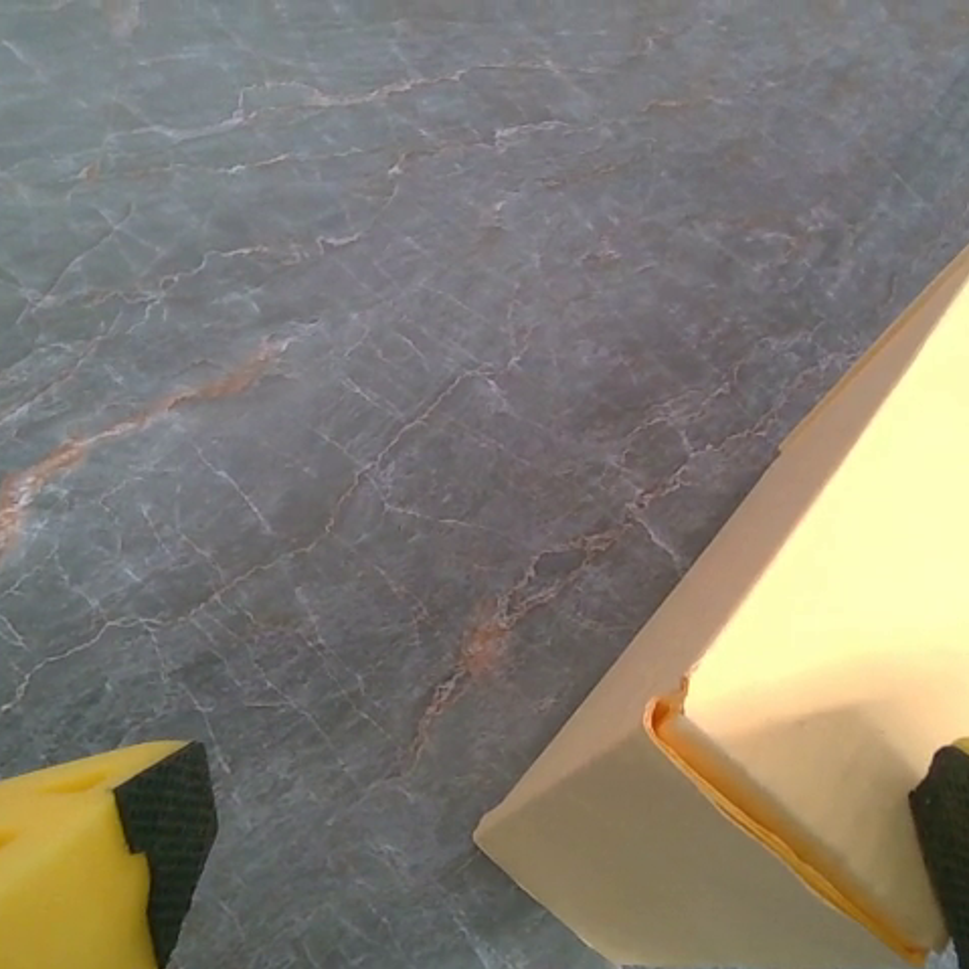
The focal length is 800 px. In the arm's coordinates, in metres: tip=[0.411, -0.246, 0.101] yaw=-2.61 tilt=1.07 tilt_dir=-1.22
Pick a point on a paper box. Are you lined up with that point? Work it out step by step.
Paper box: at (876, 611)
Where the gripper would land if lowered vertically: (434, 884)
Gap right in the picture ≈ 0.041 m
Gap up in the picture ≈ 0.023 m
Picture right, in the arm's axes = (cos(yaw), sin(yaw)) = (cos(-2.61), sin(-2.61)) = (-0.862, -0.507)
Picture up, in the arm's axes = (-sin(yaw), cos(yaw)) = (0.507, -0.862)
Move = gap right × picture right + gap up × picture up = 0.041 × (-0.862, -0.507) + 0.023 × (0.507, -0.862) = (-0.024, -0.041) m
New position = tip + move = (0.411, -0.246) + (-0.024, -0.041) = (0.387, -0.287) m
Length of the move = √((-0.024)² + (-0.041)²) = 0.048 m
Lined up (within 0.02 m)? 0.048 ≥ 0.02, so no
